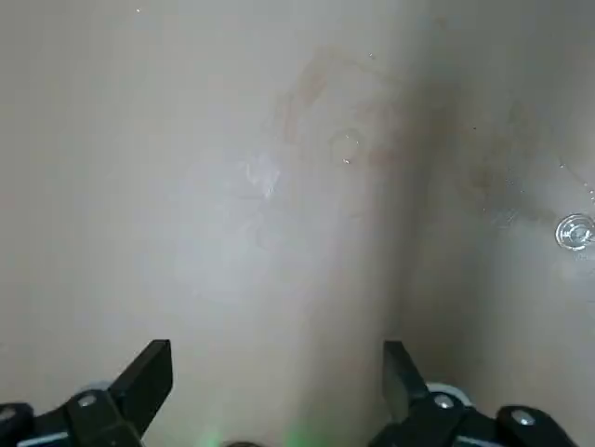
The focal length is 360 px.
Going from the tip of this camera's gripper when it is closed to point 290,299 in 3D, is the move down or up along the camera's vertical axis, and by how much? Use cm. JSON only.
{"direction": "down", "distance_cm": 7.2}

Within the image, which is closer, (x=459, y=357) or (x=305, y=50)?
(x=305, y=50)

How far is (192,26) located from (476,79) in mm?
434

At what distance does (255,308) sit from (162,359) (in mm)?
509

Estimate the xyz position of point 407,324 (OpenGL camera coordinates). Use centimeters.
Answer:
(18.9, -16.7, -62.6)

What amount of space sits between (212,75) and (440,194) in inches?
15.87

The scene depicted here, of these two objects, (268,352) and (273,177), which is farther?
(268,352)

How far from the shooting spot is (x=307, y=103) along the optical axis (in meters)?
0.557

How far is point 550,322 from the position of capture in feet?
2.001

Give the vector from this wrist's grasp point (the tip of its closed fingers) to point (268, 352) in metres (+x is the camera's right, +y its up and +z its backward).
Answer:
(-0.048, -0.174, -0.498)

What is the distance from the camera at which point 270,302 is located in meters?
0.633

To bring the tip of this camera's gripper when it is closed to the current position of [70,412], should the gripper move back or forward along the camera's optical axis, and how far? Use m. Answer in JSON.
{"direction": "back", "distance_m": 0.062}

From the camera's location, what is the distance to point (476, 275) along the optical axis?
60.0 centimetres

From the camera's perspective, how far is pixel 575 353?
61.9 centimetres

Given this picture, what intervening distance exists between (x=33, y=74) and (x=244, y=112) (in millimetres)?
346

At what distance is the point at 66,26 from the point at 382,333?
2.344 ft

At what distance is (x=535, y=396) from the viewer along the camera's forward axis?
2.104ft

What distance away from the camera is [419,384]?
108 mm

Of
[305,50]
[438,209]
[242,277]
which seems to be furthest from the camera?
[242,277]

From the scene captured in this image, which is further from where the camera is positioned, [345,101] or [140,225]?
[140,225]

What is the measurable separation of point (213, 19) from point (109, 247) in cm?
41.3

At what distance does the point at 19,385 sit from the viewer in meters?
0.702

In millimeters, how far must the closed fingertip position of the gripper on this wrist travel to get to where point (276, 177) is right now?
450

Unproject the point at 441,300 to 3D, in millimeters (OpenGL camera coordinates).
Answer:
(242, -122, -613)

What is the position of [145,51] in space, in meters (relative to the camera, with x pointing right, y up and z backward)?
(-0.238, 0.274, -0.555)

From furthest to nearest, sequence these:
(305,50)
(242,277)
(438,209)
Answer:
(242,277) > (438,209) > (305,50)

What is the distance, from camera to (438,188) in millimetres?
573
